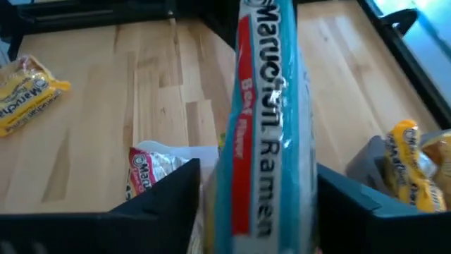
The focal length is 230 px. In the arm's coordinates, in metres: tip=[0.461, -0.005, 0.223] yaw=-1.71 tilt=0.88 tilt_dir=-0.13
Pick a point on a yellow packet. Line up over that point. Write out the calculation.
Yellow packet: pixel (32, 89)
Going straight down, the gripper lands at: (252, 166)
Gap right in the picture: about -0.336 m
Gap up in the picture: about 0.198 m
Picture right, in the arm's axes = (cos(yaw), sin(yaw)) = (cos(-1.71), sin(-1.71)) = (-0.139, -0.990)
Picture up, in the arm's axes = (-sin(yaw), cos(yaw)) = (0.990, -0.139)
Move = gap right * picture right + gap up * picture up = -0.336 * (-0.139, -0.990) + 0.198 * (0.990, -0.139) = (0.243, 0.305) m
New position = tip + move = (0.461, -0.005) + (0.243, 0.305) = (0.704, 0.300) m
Distance to move = sqrt(0.243^2 + 0.305^2) = 0.390 m
Already lined up (within 0.02 m)? 0.390 >= 0.02, so no
